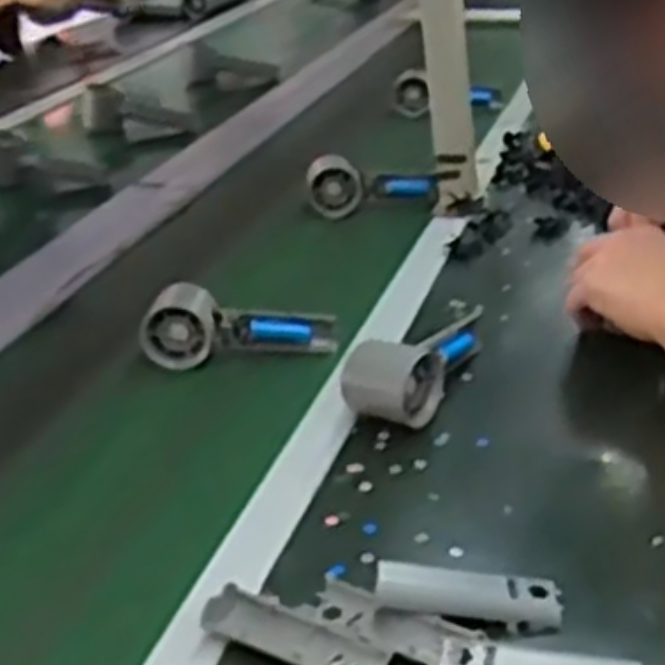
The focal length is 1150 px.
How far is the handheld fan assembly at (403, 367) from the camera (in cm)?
90.7
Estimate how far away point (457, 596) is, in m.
0.631
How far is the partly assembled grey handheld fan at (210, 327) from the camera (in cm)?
97.2
